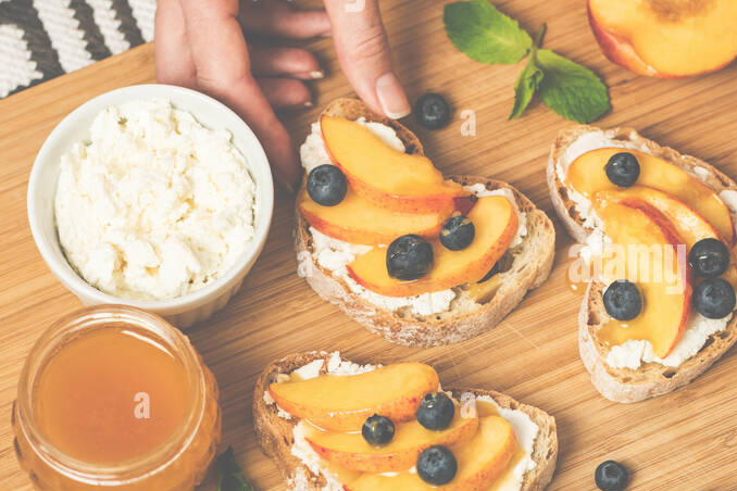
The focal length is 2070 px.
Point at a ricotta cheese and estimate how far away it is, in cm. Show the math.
Location: (153, 203)
Edge pixels: (55, 214), (254, 191)
Apparent span = sqrt((254 - 55)^2 + (214 - 191)^2) = 200 px
Actual span: about 7.7 cm
Depth = focal length * actual span / apparent span = 2070 * 7.7 / 200 = 79.7 cm
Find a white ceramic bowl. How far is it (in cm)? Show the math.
Location: (79, 133)
Edge pixels: (32, 168), (267, 231)
Apparent span = sqrt((267 - 32)^2 + (231 - 168)^2) = 243 px
Actual span: about 9.5 cm
Depth = focal length * actual span / apparent span = 2070 * 9.5 / 243 = 80.9 cm
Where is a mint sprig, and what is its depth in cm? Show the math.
Location: (537, 65)
Edge pixels: (446, 7), (602, 114)
Apparent span = sqrt((602 - 446)^2 + (114 - 7)^2) = 189 px
Actual span: about 8.0 cm
Depth = focal length * actual span / apparent span = 2070 * 8.0 / 189 = 87.6 cm
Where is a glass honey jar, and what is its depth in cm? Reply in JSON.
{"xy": [116, 414], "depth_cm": 77.0}
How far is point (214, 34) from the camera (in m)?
0.83
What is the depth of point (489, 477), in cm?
77.3
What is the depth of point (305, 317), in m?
0.83
